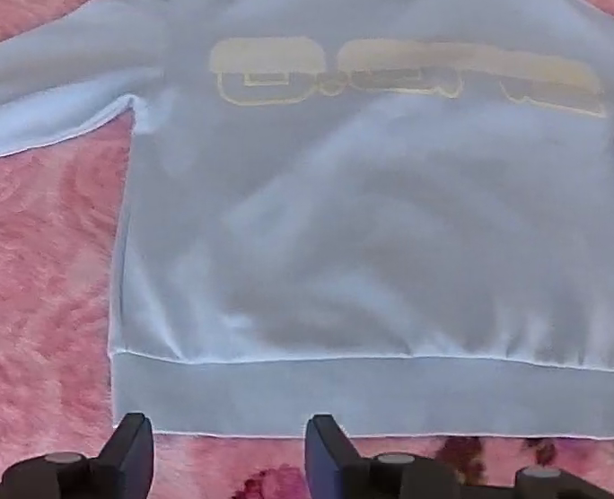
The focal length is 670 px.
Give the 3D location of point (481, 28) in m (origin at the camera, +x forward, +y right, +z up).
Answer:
(0.628, 0.174, 0.217)

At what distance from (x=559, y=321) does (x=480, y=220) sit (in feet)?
0.327

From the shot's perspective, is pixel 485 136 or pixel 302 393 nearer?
pixel 302 393

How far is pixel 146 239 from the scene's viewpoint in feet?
1.633

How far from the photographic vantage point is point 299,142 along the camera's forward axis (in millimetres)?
547

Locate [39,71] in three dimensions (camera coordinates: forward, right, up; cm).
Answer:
(58.1, -24.4, 16.8)

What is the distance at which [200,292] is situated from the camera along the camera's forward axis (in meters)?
0.477

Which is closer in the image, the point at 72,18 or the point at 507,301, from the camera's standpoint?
the point at 507,301

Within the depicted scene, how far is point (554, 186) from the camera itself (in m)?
0.537

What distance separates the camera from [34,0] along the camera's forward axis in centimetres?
63.4

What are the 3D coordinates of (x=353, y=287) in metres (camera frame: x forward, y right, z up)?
(0.484, 0.033, -0.027)

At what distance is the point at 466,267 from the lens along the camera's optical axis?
0.496 meters

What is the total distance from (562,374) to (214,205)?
0.942ft

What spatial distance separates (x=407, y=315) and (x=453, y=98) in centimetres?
21.4

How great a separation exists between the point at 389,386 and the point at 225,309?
0.125m

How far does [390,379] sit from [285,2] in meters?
0.380

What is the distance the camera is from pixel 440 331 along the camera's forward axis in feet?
1.540

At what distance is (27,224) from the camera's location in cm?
50.1

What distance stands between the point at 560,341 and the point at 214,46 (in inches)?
15.37

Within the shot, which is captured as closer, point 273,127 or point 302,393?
point 302,393

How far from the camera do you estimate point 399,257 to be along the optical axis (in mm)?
498
